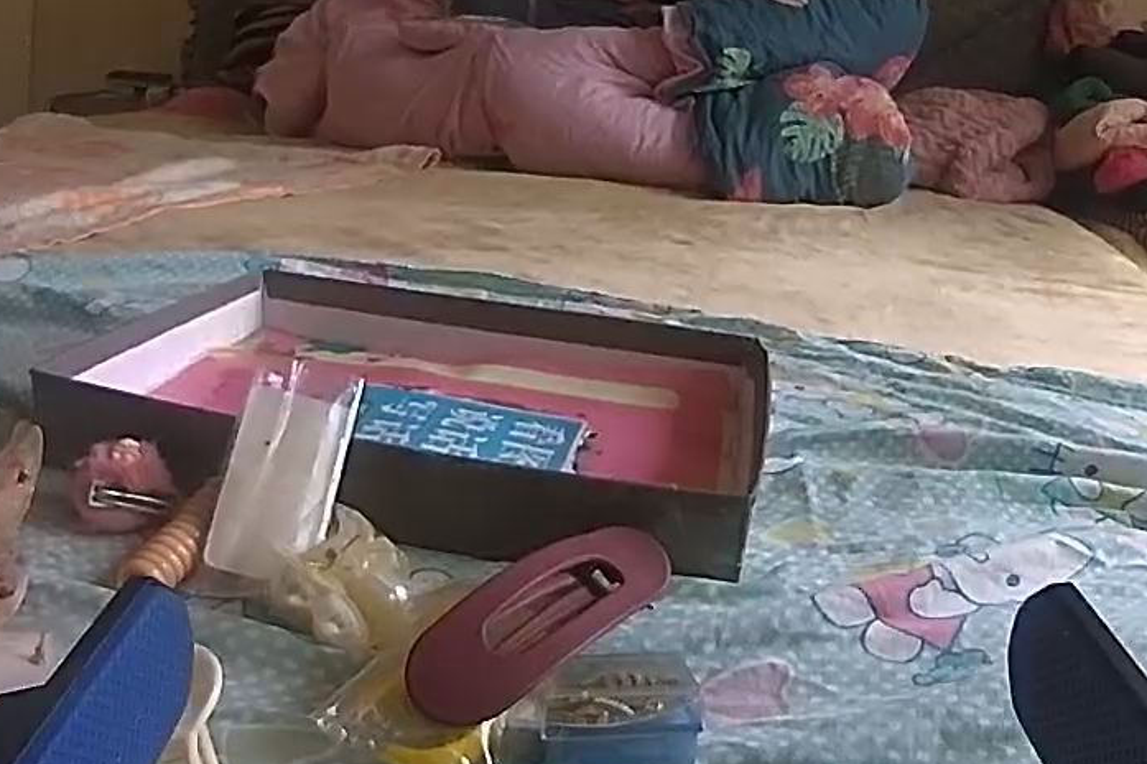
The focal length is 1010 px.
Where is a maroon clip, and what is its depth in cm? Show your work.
Pixel: (486, 654)
Edges: (497, 573), (564, 661)
Span in pixels = sqrt((564 - 497)**2 + (661 - 573)**2) = 111 px
True span ~ 3.1 cm
Depth = focal length * true span / span in pixels = 1010 * 3.1 / 111 = 28.2 cm
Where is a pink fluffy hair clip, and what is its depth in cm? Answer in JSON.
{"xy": [119, 483], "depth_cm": 33.0}
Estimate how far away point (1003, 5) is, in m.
2.083
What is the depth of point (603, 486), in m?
0.345
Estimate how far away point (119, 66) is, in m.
2.717
